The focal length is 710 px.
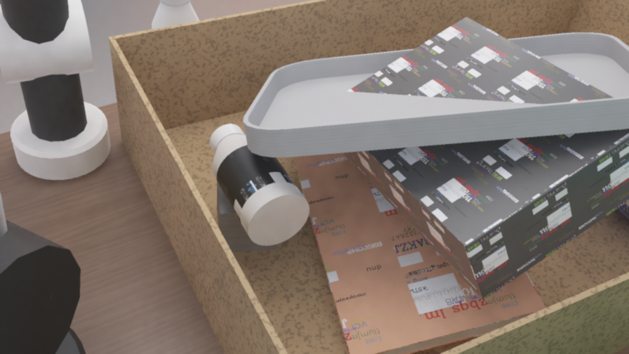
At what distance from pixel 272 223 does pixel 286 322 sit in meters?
0.086

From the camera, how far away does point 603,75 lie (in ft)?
1.915

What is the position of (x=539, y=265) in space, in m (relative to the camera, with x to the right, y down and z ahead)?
(0.201, 0.079, 0.637)

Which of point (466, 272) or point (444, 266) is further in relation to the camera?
point (444, 266)

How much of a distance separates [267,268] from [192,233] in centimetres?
9.5

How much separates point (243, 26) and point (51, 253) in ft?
1.178

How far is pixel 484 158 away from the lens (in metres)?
0.520

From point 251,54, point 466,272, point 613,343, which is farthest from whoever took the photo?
point 251,54

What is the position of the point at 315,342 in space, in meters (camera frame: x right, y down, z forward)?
(0.001, 0.130, 0.558)

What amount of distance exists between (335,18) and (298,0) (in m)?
1.605

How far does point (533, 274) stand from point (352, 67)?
0.255 meters

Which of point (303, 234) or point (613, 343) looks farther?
point (303, 234)

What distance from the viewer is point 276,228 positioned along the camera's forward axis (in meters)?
0.549

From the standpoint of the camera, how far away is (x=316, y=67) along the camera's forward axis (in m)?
0.690

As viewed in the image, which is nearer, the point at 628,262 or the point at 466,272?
the point at 466,272

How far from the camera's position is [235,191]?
548 millimetres

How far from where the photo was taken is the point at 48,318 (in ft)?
1.361

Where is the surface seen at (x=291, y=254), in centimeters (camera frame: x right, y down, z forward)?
(-2.0, 6.8, 62.1)

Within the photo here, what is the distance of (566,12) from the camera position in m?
0.912

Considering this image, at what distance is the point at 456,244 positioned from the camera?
488 millimetres

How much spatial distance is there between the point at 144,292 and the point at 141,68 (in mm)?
215

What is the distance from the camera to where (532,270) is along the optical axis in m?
0.632

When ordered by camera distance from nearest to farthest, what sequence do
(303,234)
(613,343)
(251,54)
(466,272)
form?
(466,272), (613,343), (303,234), (251,54)
